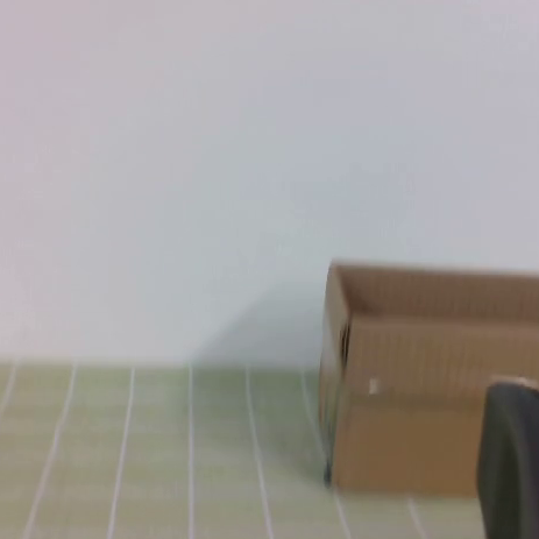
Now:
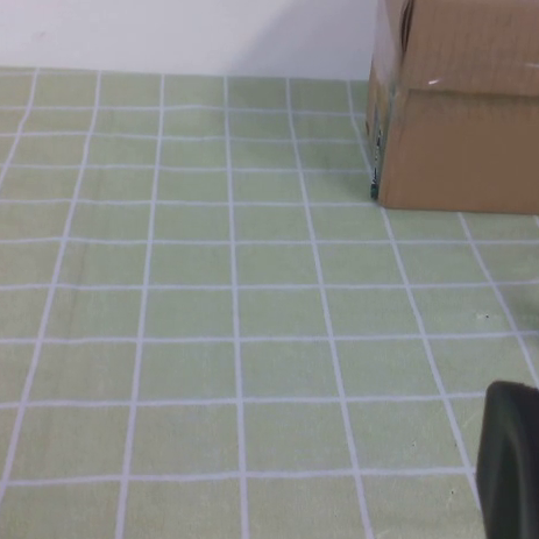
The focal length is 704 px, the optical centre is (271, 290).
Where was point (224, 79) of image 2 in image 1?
[189, 369]
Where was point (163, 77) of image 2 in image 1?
[133, 369]
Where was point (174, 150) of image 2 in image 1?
[139, 440]
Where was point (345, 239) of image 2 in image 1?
[300, 531]
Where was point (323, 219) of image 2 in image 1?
[278, 510]
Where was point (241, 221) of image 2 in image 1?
[200, 513]
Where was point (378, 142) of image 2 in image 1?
[329, 433]
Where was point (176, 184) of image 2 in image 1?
[139, 475]
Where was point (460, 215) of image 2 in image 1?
[408, 505]
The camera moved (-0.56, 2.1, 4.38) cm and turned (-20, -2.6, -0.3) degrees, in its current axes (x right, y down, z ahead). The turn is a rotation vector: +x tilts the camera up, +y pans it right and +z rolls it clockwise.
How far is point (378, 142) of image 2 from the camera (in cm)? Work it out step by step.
Same point in image 1: (329, 433)
Lens distortion: small
Corrected for the turn = (329, 433) rotated by (20, 2.6, 0.3) degrees = (361, 185)
Disparity in y = 185 - 142 = 43 px
Pixels from centre = 185 - 290 = -105 px
Depth = (focal length · move down - pixels from centre · move ahead) / disparity = (704 · 2.1 - (-105) · 4.38) / 43 = (1478.4 - (-459.9)) / 43 = 1938.3 / 43 = 45.1 cm
